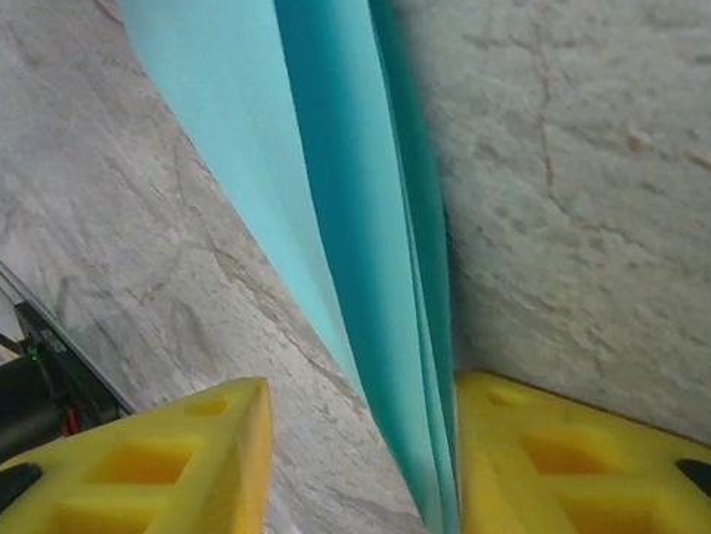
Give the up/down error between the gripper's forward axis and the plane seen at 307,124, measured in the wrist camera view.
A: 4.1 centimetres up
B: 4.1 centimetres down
A
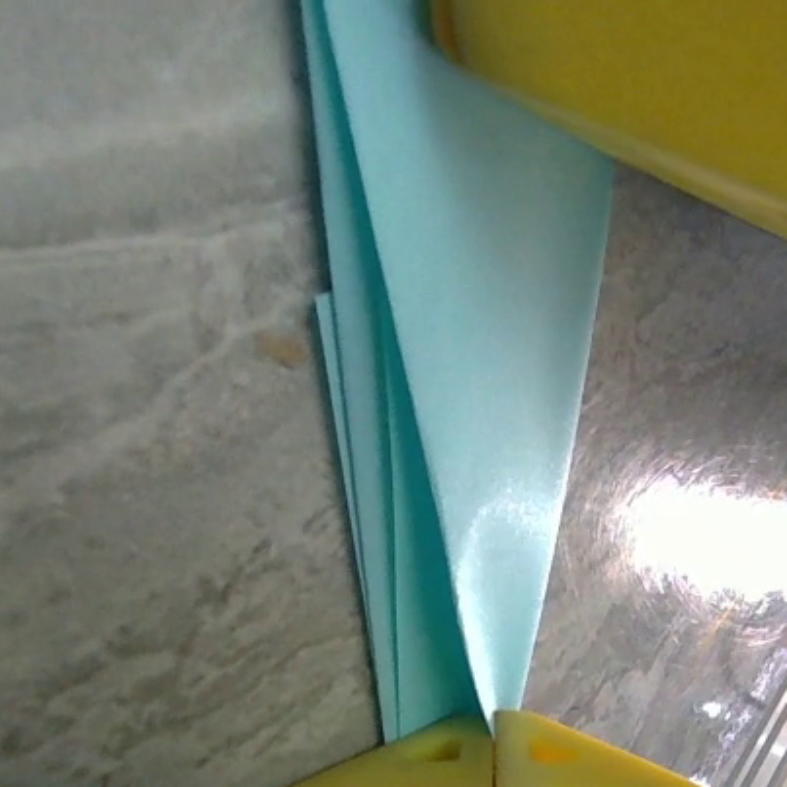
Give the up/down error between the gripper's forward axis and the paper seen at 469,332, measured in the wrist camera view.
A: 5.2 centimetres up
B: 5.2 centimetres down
A
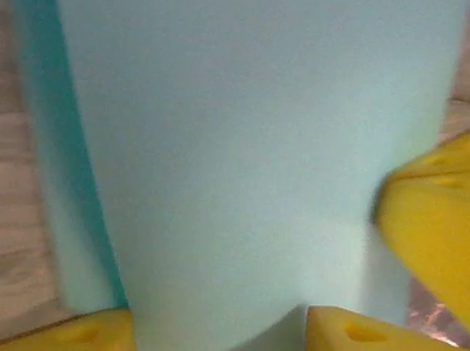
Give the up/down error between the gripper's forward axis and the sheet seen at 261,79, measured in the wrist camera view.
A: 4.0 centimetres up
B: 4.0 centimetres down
A
